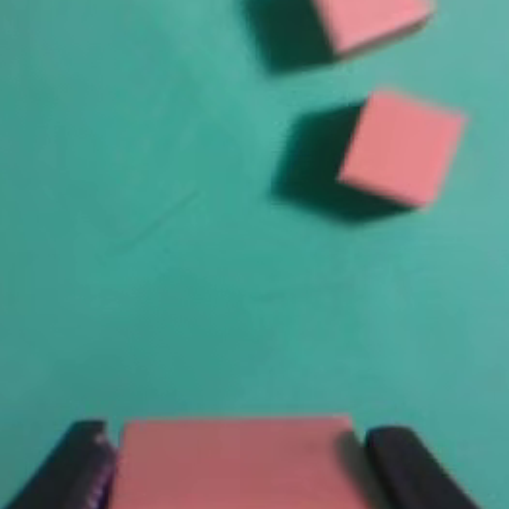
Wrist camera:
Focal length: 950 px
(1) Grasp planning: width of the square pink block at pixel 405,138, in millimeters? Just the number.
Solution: 31
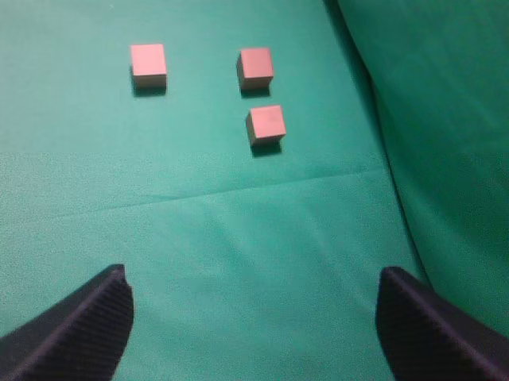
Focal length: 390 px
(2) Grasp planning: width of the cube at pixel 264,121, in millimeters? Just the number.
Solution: 36
